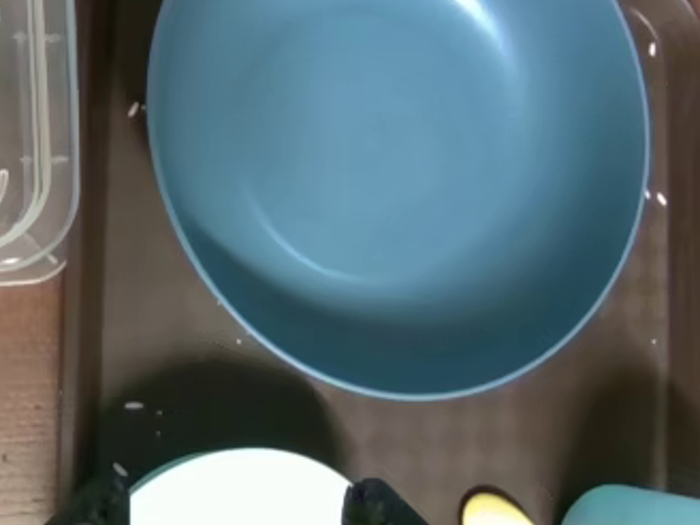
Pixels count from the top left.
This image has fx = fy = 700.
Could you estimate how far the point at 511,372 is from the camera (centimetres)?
The depth is 26.5 centimetres.
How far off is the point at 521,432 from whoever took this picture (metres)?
Around 0.329 metres.
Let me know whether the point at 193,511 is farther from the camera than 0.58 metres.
No
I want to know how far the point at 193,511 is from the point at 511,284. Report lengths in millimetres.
That's roughly 159 millimetres.
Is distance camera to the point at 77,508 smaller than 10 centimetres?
Yes
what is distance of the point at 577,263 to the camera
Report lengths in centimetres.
The camera is 29.8 centimetres from the point at 577,263.
